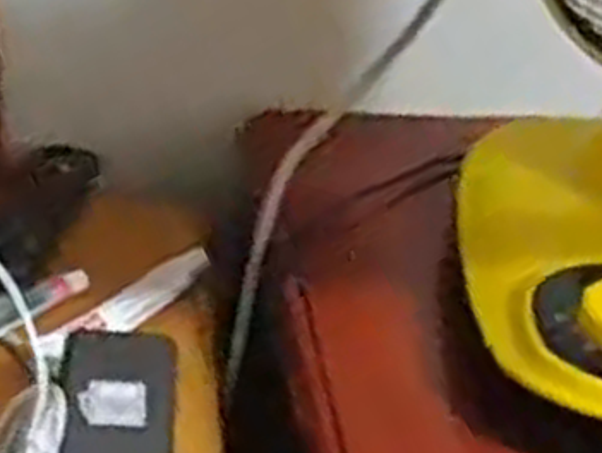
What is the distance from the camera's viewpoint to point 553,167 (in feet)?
2.265

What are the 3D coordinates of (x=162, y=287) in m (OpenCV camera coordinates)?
(-0.076, 0.033, 0.693)

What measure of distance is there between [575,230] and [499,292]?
0.109 metres

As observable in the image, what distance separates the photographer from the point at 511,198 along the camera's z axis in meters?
0.694

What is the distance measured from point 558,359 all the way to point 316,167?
0.211 metres

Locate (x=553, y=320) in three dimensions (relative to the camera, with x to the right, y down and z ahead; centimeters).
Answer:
(11.4, 4.2, 59.6)

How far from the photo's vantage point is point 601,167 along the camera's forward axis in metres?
0.687

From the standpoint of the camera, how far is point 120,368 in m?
0.598

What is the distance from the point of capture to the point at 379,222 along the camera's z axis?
0.720m

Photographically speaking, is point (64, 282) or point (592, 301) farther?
point (64, 282)

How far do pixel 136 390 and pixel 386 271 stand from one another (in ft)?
0.572

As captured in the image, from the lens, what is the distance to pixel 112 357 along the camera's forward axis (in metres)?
0.601

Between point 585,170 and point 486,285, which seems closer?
point 486,285

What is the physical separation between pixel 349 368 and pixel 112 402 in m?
0.135

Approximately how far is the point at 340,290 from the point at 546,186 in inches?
4.88

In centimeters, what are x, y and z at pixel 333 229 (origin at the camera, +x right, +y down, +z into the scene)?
(1.7, 0.1, 69.6)

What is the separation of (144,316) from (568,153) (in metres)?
0.238

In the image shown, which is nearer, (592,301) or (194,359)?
(592,301)

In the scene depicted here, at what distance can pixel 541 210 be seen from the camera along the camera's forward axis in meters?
0.695

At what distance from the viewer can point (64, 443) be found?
534mm

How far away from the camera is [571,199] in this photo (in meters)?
0.694
